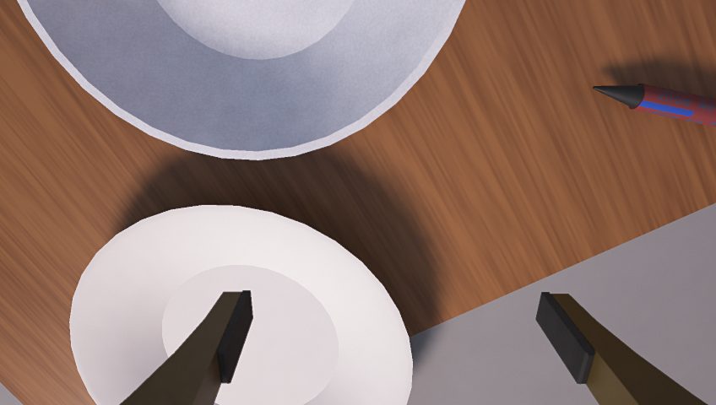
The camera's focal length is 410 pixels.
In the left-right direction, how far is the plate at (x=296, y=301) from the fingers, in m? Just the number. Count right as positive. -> -0.034
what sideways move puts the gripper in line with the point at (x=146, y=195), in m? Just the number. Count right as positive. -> -0.096
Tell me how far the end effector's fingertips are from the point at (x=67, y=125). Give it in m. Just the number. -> 0.154
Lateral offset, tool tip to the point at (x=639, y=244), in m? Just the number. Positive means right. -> 0.107
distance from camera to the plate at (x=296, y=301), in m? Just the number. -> 0.182
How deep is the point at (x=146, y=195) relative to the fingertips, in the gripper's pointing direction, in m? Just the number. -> 0.086
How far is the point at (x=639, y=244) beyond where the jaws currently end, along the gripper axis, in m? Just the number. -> 0.070
